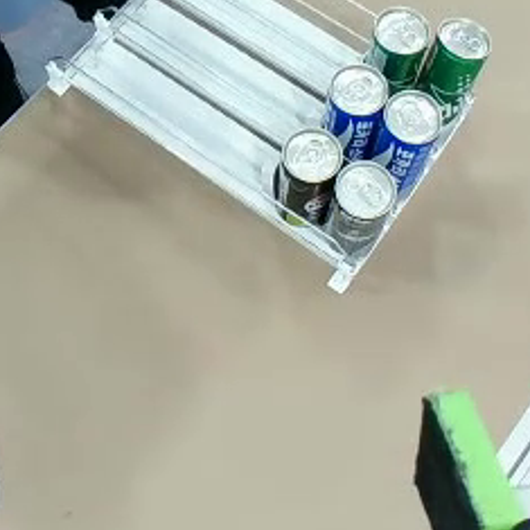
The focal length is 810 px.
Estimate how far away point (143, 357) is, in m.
0.742
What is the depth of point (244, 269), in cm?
77.5
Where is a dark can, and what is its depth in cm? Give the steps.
Pixel: (310, 163)
Edge pixels: (278, 169), (332, 183)
Size in the image = sqrt((332 - 278)^2 + (183 - 169)^2) = 56 px
Physical size ≈ 4.8 cm
Depth = focal length * physical size / size in the image = 810 * 4.8 / 56 = 69.4 cm
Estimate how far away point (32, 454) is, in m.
0.707
